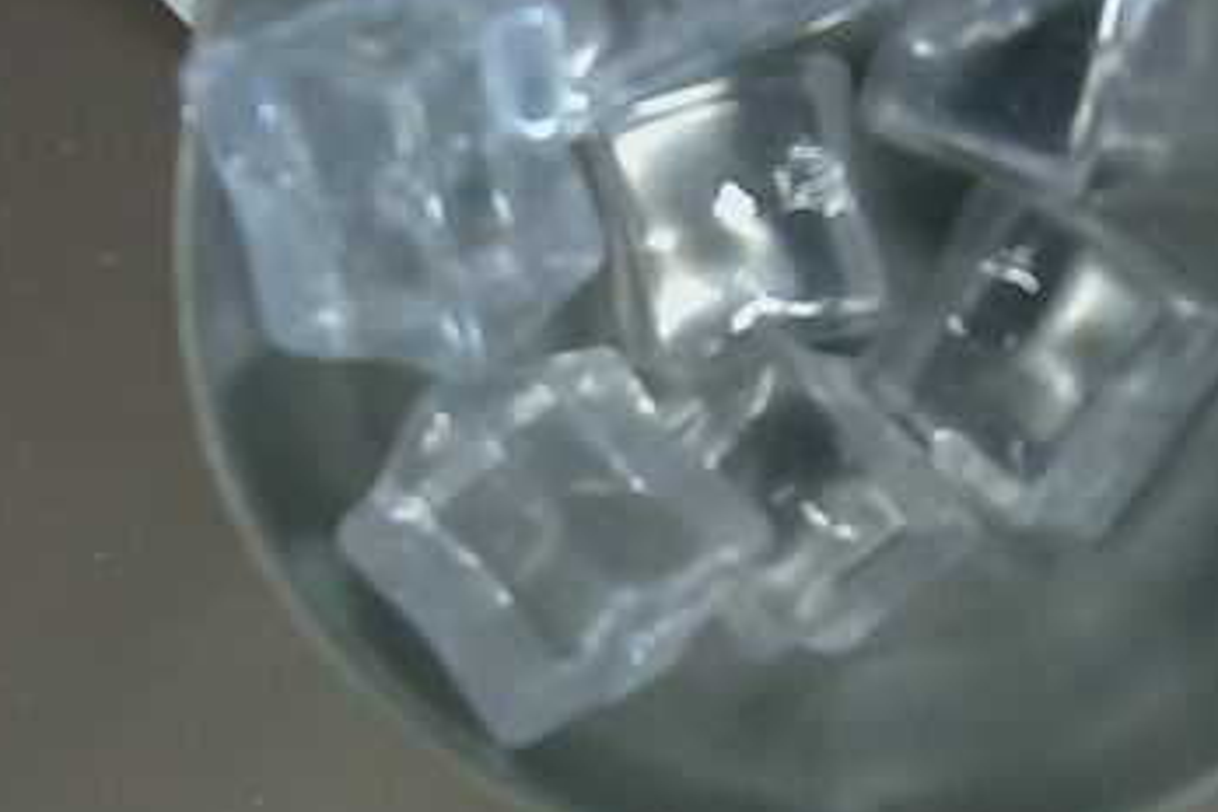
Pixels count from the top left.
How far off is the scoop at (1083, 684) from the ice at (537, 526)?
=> Just about 7.3 centimetres.
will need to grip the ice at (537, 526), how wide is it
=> Roughly 3.1 centimetres.
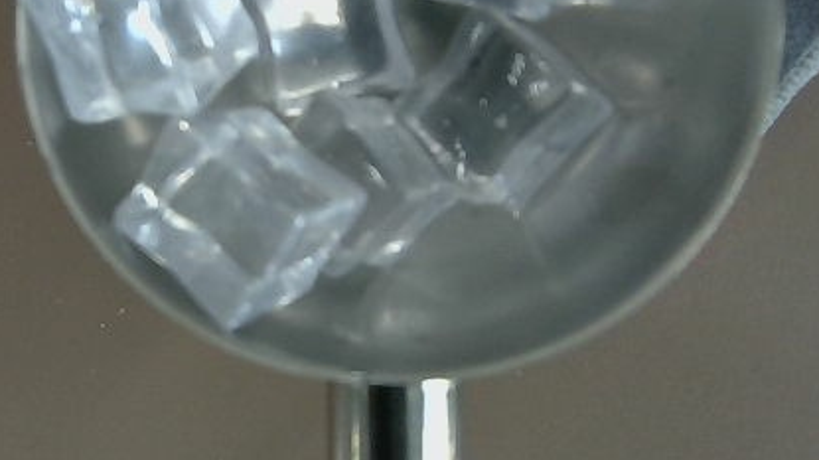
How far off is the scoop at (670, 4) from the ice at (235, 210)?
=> Just about 11.6 centimetres.
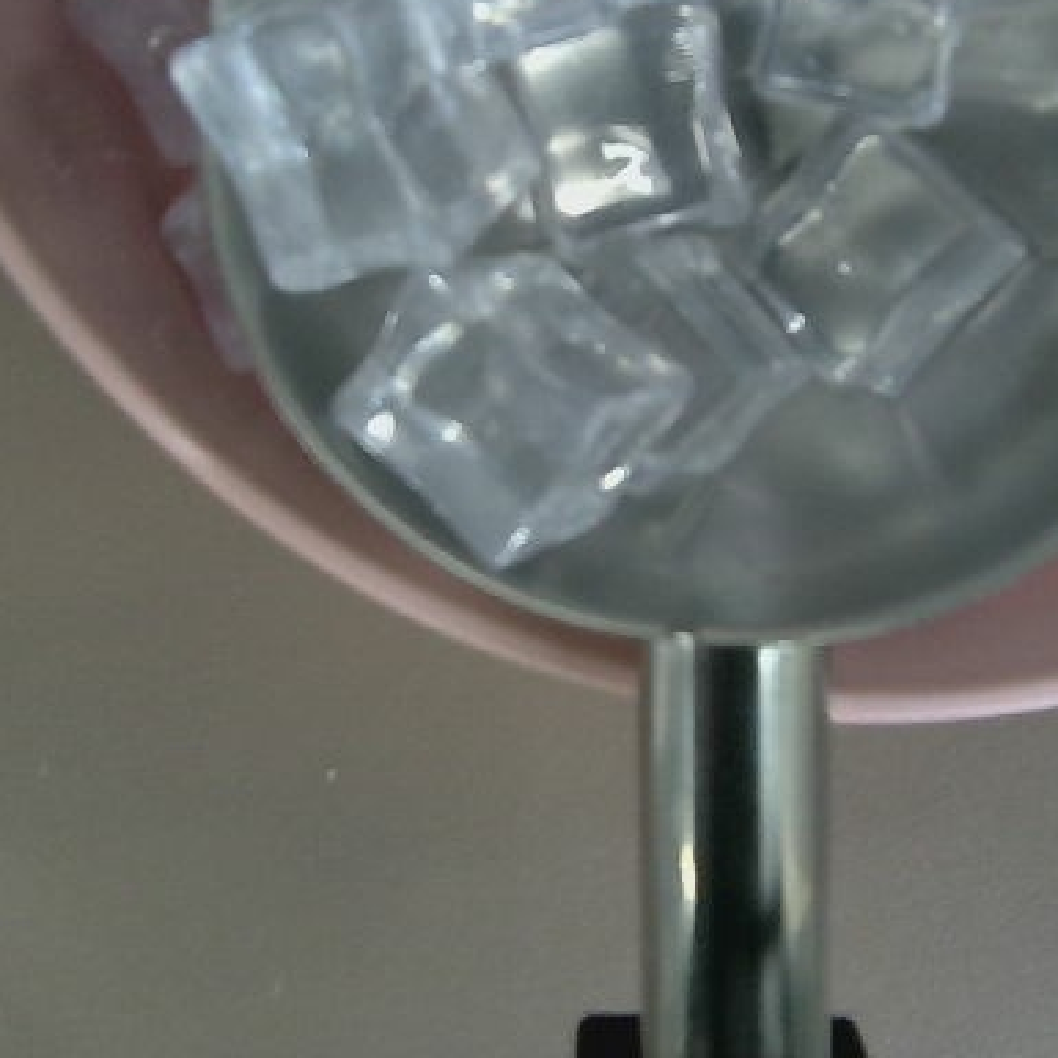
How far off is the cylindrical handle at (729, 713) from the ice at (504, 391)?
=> Just about 3.7 centimetres.
